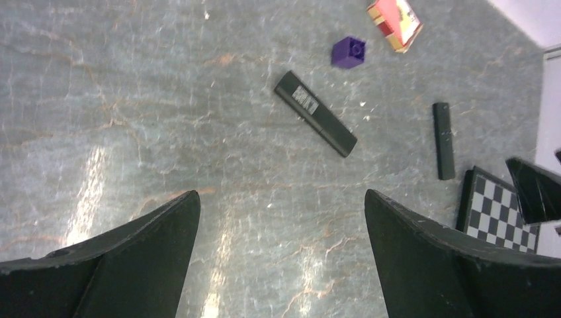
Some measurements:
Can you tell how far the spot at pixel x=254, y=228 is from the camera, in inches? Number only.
15.0
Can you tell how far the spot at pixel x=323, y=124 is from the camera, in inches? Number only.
16.5
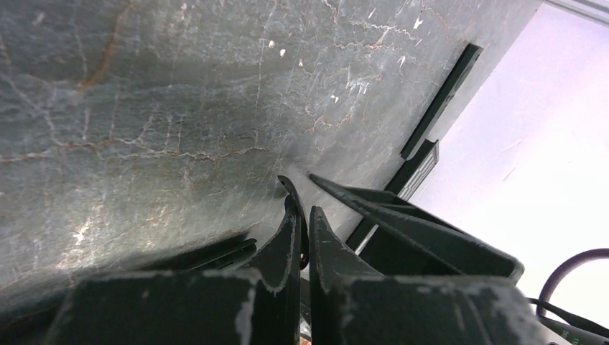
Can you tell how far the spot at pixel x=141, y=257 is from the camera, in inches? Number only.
4.6
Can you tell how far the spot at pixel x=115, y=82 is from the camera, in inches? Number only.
2.8
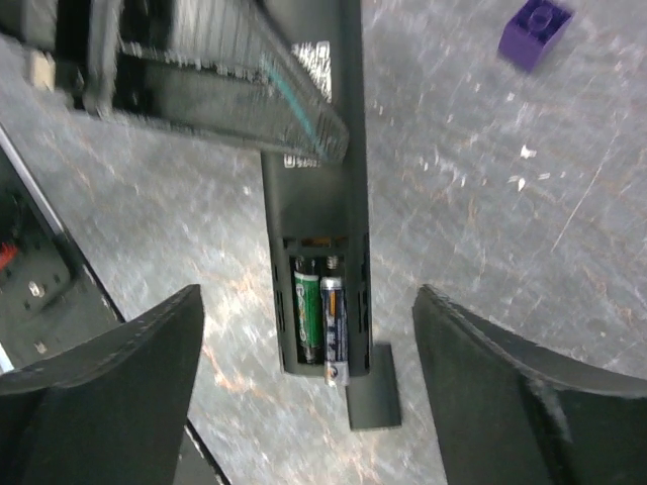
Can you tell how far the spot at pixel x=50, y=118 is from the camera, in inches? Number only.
16.9
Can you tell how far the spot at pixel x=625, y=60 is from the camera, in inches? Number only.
13.0
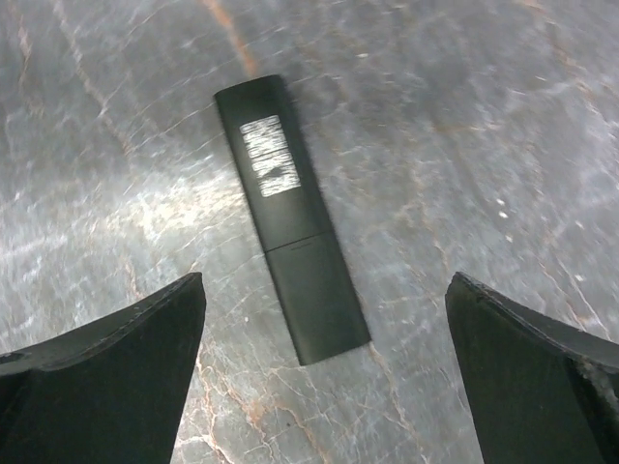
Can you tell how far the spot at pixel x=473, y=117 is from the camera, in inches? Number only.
9.3
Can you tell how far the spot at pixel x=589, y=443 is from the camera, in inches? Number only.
2.6
